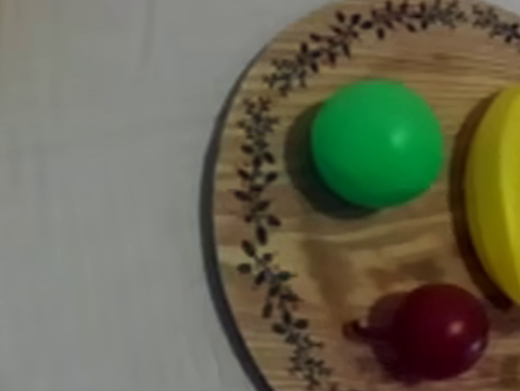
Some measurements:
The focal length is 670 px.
* **depth to the pear:** 13.1 in
* **the pear physical width:** 2.8 in
